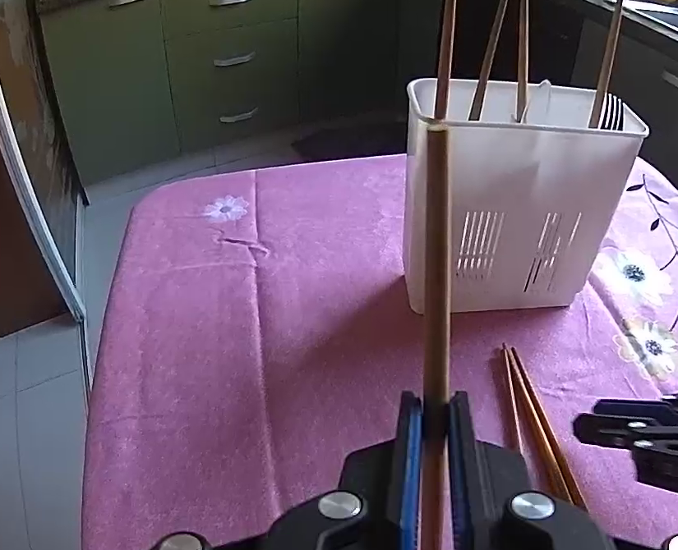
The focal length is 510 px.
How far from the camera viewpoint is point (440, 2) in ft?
4.847

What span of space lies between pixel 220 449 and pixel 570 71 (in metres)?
1.171

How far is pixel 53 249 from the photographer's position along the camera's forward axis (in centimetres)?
117.4

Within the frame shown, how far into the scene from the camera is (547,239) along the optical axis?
1.029ft

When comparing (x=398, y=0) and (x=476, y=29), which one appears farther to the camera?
(x=398, y=0)

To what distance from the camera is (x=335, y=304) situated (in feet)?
1.240

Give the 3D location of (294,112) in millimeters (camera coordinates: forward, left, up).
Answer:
(1885, 185, 622)

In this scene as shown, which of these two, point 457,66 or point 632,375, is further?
point 457,66

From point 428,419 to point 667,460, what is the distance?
5.71 inches

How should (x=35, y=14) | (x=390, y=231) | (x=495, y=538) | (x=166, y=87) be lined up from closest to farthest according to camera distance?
(x=495, y=538)
(x=390, y=231)
(x=35, y=14)
(x=166, y=87)

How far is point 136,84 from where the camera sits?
1.555 m

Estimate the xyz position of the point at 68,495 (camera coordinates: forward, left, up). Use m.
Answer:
(0.961, 0.642, -0.486)

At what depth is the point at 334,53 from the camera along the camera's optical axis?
5.798 feet

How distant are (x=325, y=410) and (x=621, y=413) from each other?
18.0cm

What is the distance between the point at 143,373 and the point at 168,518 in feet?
0.365

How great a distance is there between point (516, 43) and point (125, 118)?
1.302 m

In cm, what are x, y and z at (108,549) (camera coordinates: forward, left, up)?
(24.4, 14.3, -15.6)

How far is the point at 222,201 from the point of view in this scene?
48.2 cm

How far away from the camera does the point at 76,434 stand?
1.077 metres

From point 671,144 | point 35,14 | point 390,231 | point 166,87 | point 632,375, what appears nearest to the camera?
point 632,375

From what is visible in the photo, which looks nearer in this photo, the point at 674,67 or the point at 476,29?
the point at 674,67

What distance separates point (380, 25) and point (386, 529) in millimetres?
1943

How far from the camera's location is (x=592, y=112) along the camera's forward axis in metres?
0.279
